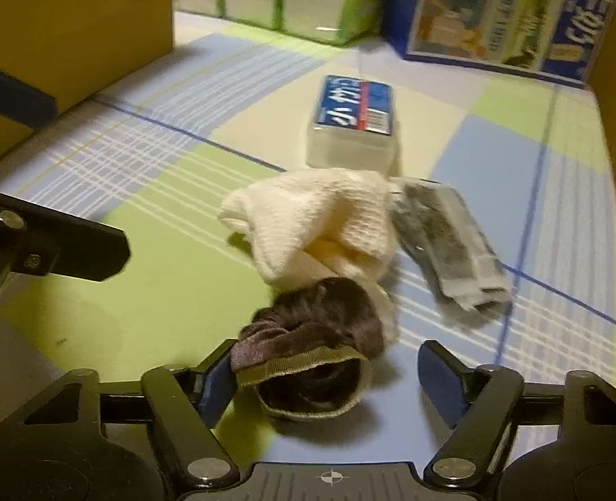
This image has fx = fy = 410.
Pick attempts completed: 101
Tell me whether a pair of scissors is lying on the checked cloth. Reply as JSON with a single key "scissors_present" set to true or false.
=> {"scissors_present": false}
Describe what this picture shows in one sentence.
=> A robot gripper is positioned over a plaid cloth holding a dark velvety band, a crumpled cream cloth, a small labeled container and a thin packet, with boxes in the background.
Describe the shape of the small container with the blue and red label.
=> Rectangular with rounded corners
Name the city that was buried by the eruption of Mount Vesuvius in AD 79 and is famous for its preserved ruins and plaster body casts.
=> Pompeii
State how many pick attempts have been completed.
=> 101 pick attempts
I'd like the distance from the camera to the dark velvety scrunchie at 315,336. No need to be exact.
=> Approximately 12 cm.
